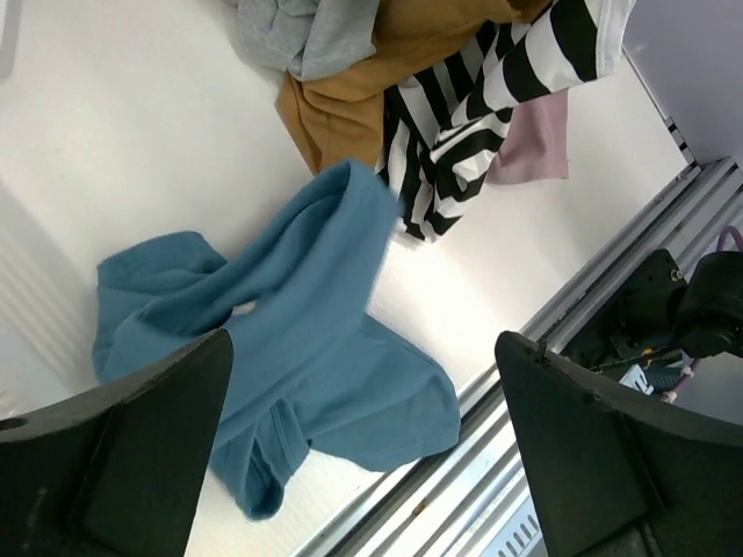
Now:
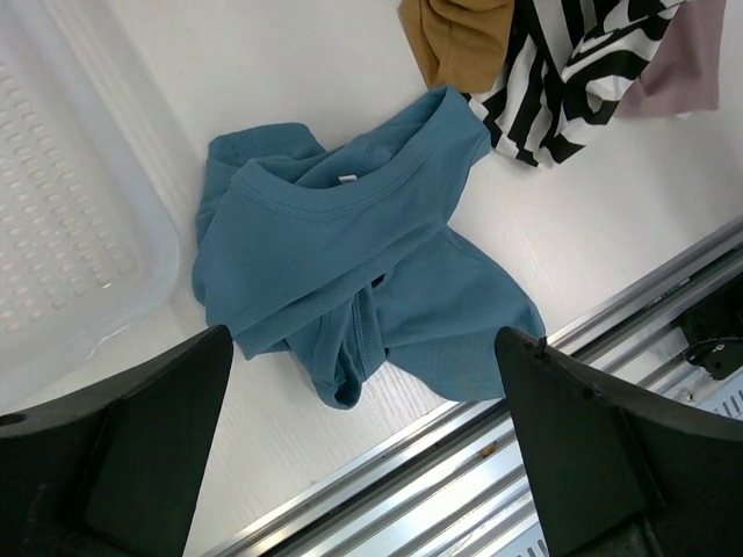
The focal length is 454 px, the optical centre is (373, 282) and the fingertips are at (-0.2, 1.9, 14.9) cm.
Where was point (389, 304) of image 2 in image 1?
[306, 397]
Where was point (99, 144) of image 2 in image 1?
out of view
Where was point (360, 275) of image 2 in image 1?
[277, 391]
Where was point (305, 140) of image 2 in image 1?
[200, 249]
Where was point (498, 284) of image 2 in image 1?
[405, 358]
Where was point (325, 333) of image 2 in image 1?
[232, 458]
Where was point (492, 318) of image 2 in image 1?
[404, 390]
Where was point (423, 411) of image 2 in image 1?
[352, 487]
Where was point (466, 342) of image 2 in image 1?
[383, 416]
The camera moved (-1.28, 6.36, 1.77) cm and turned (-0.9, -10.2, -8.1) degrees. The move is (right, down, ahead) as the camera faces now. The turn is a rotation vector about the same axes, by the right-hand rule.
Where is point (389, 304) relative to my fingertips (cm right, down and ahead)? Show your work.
Match in image 1: (306, 397)
Lens distortion: small
Corrected for the turn = (306, 397) rotated by (0.9, 10.2, 8.1) degrees = (372, 383)
Shift in y = 383 − 304 = 79 px
Pixels from centre = 383 − 282 = 101 px
Depth = (focal length × move down − pixels from centre × move ahead) ÷ shift = (454 × 6.36 − 101 × 1.77) ÷ 79 = (2887.44 − 178.77) ÷ 79 = 2708.67 ÷ 79 = 34.3 cm
Right of the camera = (x − centre x) × depth ÷ focal length = (389 − 373) × 34.3 ÷ 454 = 1.2 cm
Down from the camera = (y − centre y) × depth ÷ focal length = (304 − 282) × 34.3 ÷ 454 = 1.7 cm
Offset = (right, down, depth) − fingertips = (1.2, 1.7, 34.3) − (-0.2, 1.9, 14.9) = (1.4, -0.2, 19.4) cm
If I closed now, would that point be between the fingertips? no
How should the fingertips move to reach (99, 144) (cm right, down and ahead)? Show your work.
Match in image 1: out of view, so can't triangulate
Depth by eye ≈ 23.1 cm
Right of the camera ≈ -14.1 cm
Down from the camera ≈ -7.1 cm
Offset = (right, down, depth) − fingertips = (-14.1, -7.1, 23.1) − (-0.2, 1.9, 14.9) = (-13.9, -9.0, 8.2) cm
If I closed now, would that point be between the fingertips? no
